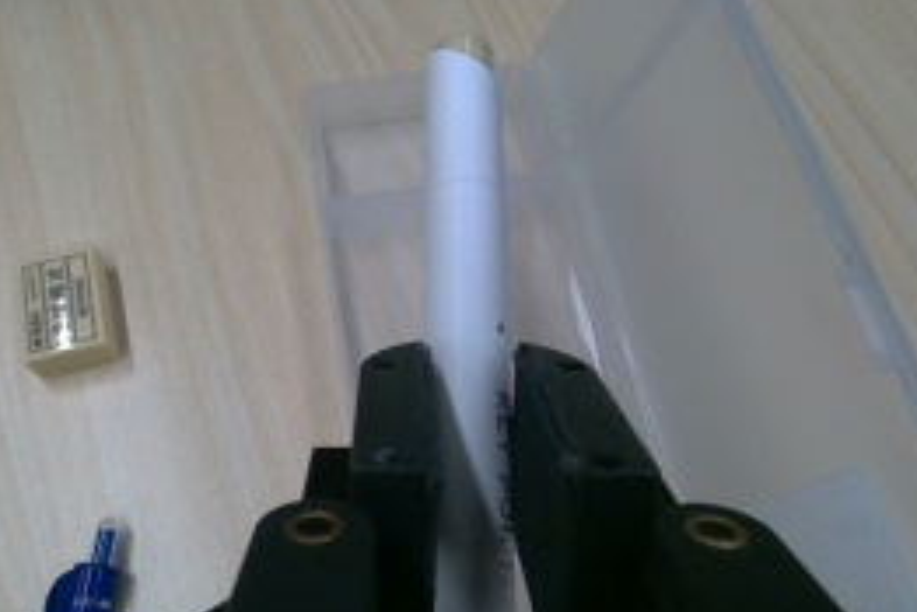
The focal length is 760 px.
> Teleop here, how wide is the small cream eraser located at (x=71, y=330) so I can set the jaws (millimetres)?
The width across the small cream eraser located at (x=71, y=330) works out to 23 mm.
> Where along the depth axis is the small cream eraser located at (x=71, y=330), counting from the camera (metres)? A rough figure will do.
The estimated depth of the small cream eraser located at (x=71, y=330) from the camera is 0.20 m.
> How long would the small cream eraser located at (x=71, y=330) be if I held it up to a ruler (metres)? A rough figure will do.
In the real world, the longest dimension of the small cream eraser located at (x=71, y=330) is about 0.03 m.
